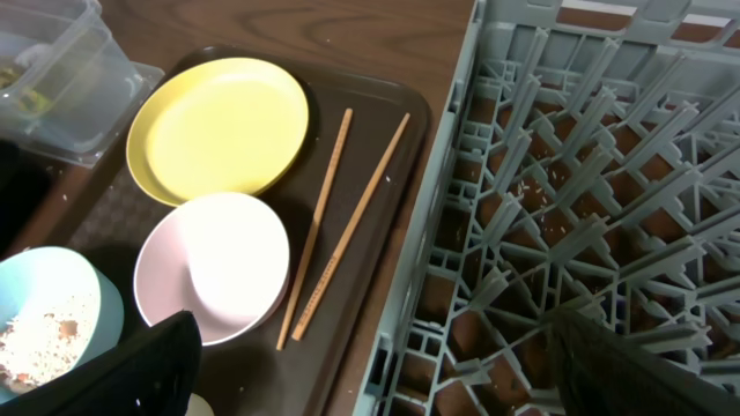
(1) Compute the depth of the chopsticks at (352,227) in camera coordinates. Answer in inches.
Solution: 13.2 in
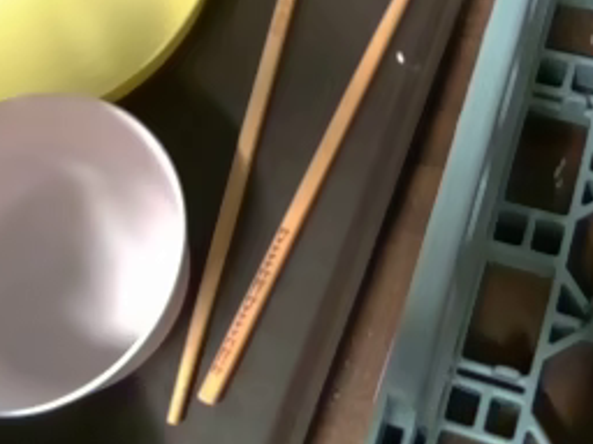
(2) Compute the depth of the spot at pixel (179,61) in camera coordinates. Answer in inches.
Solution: 13.3 in
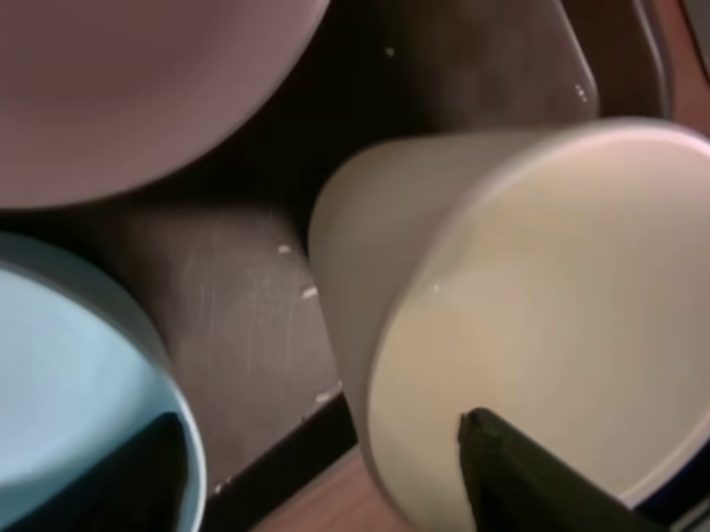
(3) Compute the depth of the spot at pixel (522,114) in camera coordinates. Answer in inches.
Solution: 6.0 in
